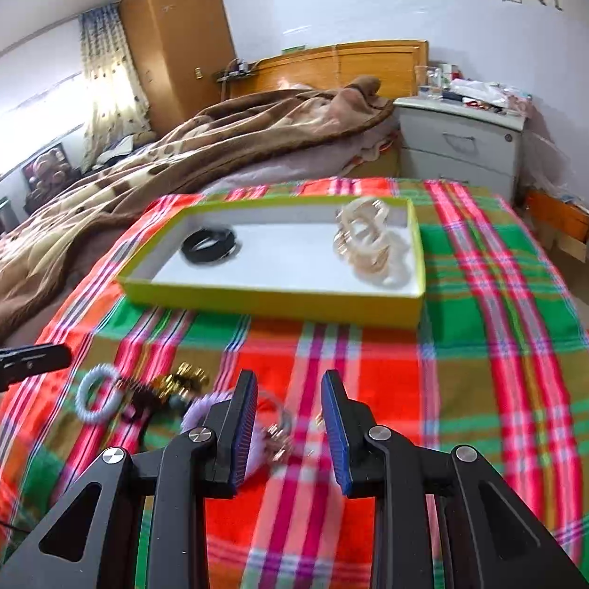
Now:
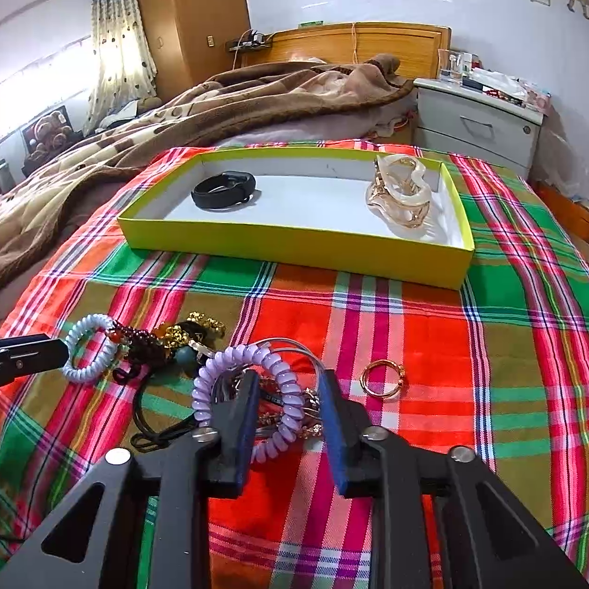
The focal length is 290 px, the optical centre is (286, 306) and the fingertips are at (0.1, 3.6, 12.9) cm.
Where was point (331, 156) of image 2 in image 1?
[306, 203]
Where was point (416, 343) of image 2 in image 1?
[370, 384]
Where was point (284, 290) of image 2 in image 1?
[257, 341]
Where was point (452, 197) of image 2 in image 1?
[413, 239]
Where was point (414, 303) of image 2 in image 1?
[372, 347]
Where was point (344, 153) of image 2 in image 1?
[317, 198]
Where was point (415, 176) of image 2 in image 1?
[377, 220]
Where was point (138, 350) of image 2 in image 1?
[139, 398]
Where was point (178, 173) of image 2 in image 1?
[168, 227]
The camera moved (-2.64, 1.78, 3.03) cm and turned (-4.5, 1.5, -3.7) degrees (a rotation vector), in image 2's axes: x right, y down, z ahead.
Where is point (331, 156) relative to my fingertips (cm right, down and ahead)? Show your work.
In image 1: (306, 203)
Lens distortion: too large to triangulate
Depth by eye ≈ 26.6 cm
Right of the camera ≈ 4.6 cm
Down from the camera ≈ -15.3 cm
Offset = (right, down, depth) − fingertips = (4.6, -15.3, 26.6) − (0.1, 3.6, 12.9) = (4.5, -18.9, 13.7) cm
Between the fingers? no
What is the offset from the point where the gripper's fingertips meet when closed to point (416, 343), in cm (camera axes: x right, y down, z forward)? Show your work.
In image 1: (370, 384)
Lens distortion: too large to triangulate
Depth by eye ≈ 14.6 cm
Right of the camera ≈ 7.1 cm
Down from the camera ≈ 2.0 cm
Offset = (right, down, depth) − fingertips = (7.1, 2.0, 14.6) − (0.1, 3.6, 12.9) = (7.0, -1.6, 1.7) cm
Between the fingers? no
